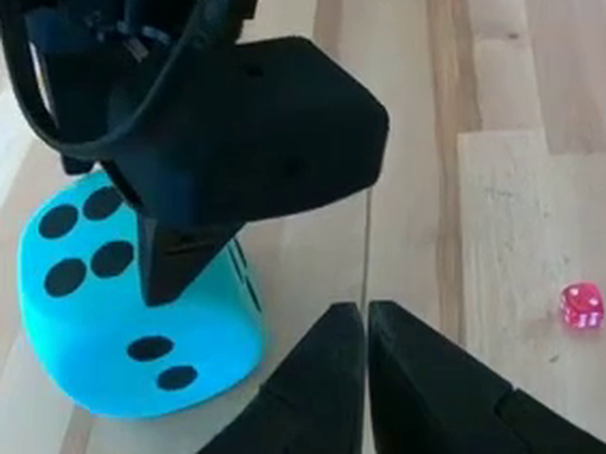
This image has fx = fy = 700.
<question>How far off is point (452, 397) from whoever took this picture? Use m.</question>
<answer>Approx. 0.073 meters</answer>
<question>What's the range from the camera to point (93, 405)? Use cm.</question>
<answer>Approx. 27.4 centimeters</answer>
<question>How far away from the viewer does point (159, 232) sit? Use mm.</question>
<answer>Approx. 204 millimeters</answer>
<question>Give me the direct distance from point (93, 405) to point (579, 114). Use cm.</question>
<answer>Approx. 27.0 centimeters</answer>
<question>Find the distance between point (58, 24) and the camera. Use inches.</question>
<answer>Approx. 7.4 inches</answer>
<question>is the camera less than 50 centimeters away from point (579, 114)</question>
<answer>Yes</answer>
